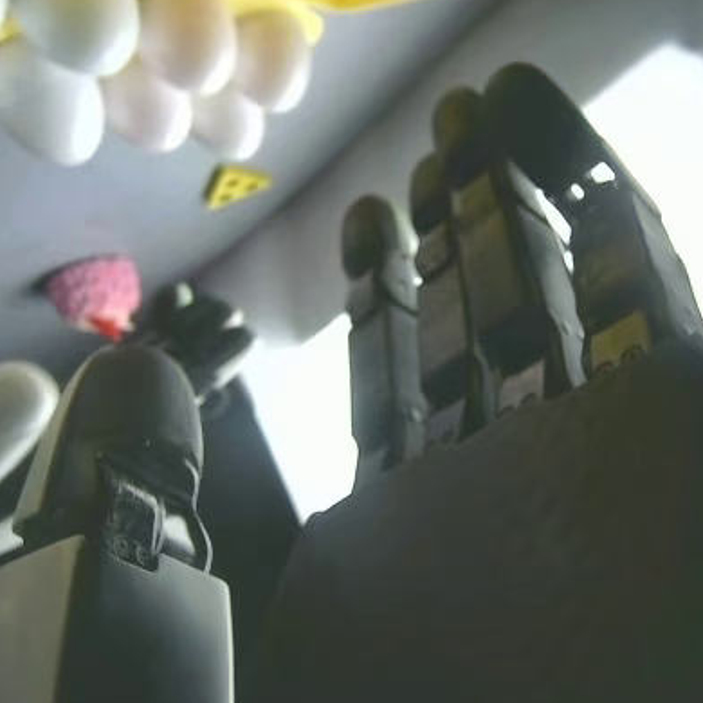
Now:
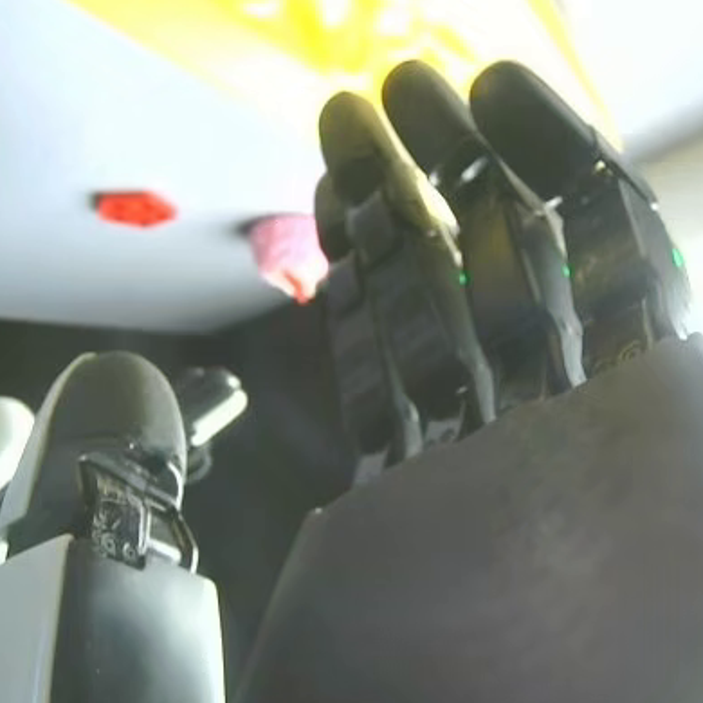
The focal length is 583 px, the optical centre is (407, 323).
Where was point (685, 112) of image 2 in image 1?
[388, 65]
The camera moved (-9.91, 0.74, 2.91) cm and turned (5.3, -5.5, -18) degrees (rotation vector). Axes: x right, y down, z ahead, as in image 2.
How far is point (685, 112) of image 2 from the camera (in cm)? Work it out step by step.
In image 1: (388, 65)
Lens distortion: small
Without the rotation = (388, 65) rotated by (-5.3, 5.5, 18) degrees = (513, 140)
Parallax in x = 513 - 685 = -172 px
Pixels from centre = 513 - 407 = 106 px
Depth = (focal length * move right - pixels from centre * move ahead) / parallax = (583 * (-9.91) - 106 * 2.91) / (-172) = (-5777.53 - 308.46) / (-172) = -6085.99 / (-172) = 35.4 cm
